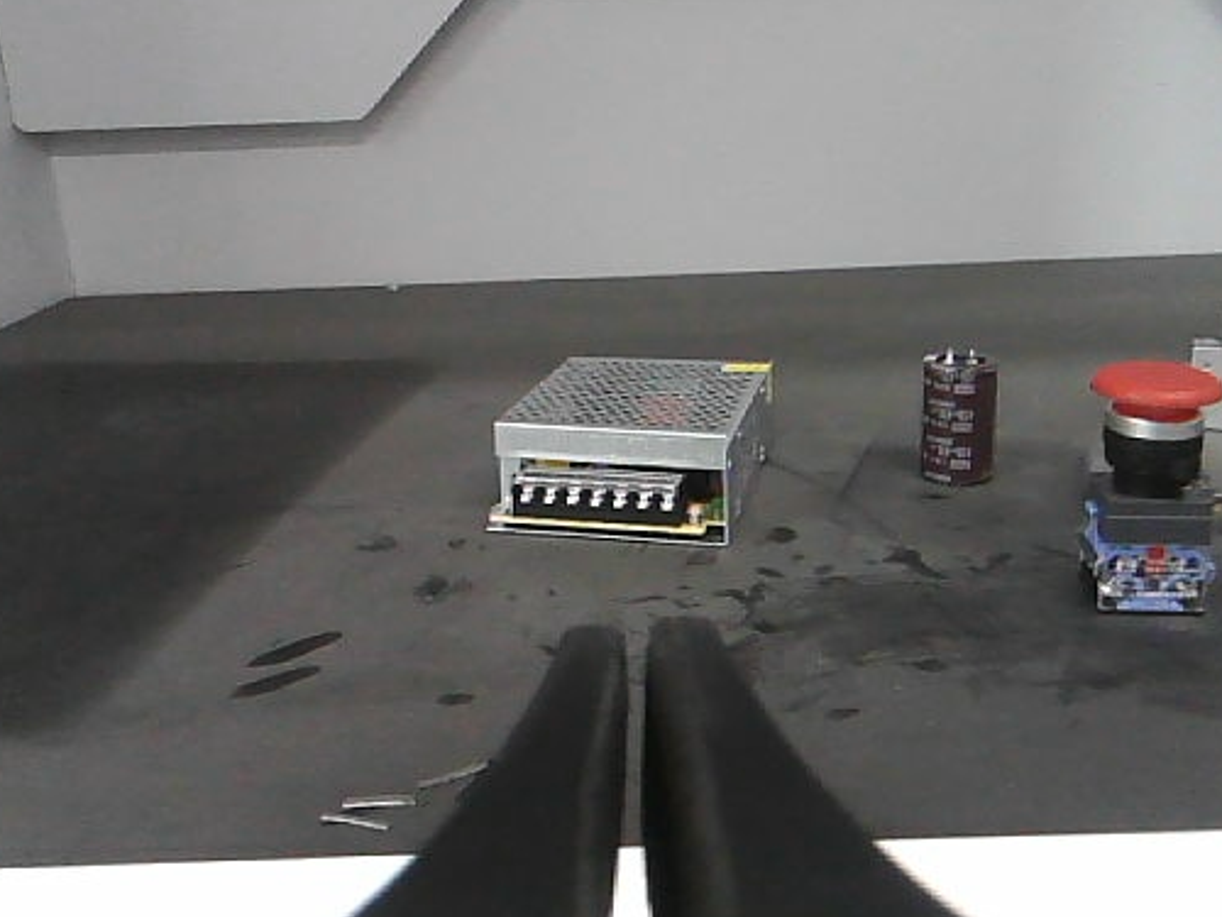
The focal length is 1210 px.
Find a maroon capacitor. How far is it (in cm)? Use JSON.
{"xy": [959, 414], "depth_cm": 50.2}
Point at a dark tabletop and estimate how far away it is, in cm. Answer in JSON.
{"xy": [133, 504], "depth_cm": 52.8}
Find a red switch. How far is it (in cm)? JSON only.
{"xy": [1154, 487], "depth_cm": 38.7}
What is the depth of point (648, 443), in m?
0.47
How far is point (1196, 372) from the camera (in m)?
0.40
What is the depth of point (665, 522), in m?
0.46
